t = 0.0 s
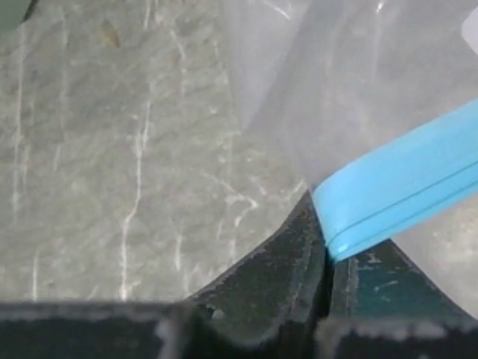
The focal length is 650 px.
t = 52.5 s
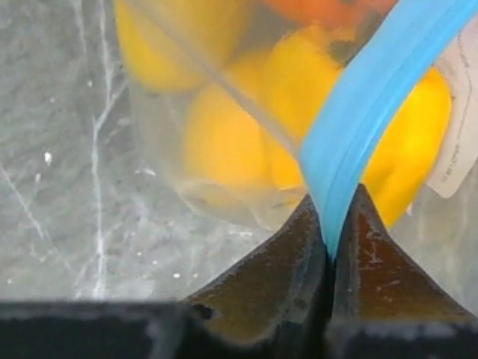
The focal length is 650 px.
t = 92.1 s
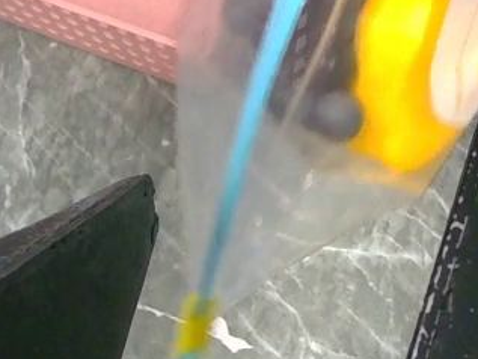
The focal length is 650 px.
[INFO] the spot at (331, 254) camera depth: 47.9 cm
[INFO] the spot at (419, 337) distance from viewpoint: 45.2 cm
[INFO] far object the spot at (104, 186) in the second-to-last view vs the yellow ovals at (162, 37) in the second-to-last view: the spot at (104, 186) in the second-to-last view
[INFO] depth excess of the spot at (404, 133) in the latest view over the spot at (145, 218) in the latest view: 10.4 cm
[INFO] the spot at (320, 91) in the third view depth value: 25.3 cm
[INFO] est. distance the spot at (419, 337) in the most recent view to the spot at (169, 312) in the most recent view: 17.4 cm
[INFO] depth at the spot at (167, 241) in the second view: 41.5 cm
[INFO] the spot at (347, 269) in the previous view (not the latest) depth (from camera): 9.3 cm
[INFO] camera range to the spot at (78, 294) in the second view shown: 42.2 cm
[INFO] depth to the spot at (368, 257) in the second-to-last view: 9.6 cm
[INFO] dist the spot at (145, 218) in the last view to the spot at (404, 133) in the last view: 13.8 cm
